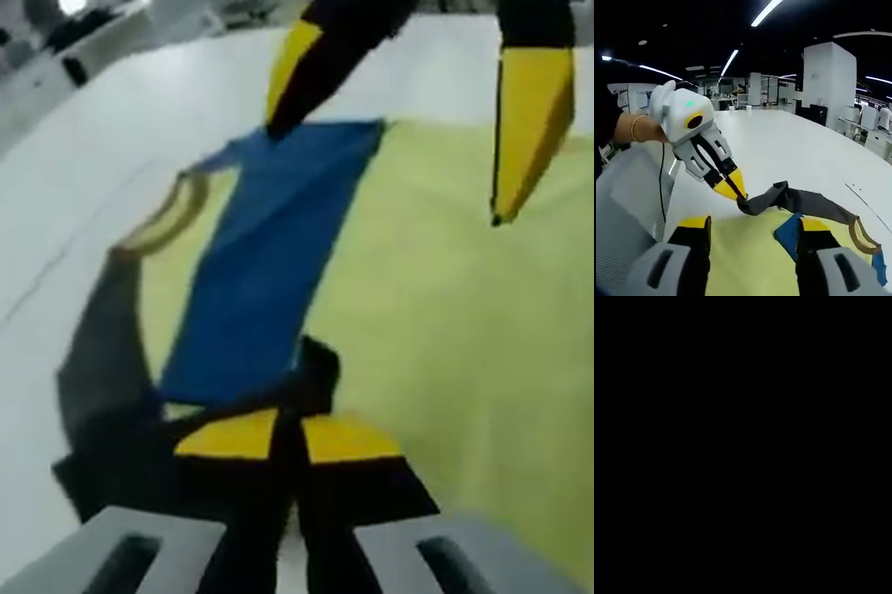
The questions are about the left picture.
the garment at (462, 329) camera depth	23.6 cm.
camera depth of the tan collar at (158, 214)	39.6 cm.
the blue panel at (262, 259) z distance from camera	31.4 cm.
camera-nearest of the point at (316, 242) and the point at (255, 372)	The point at (255, 372).
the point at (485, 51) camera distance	43.7 cm.
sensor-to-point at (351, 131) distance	38.5 cm.
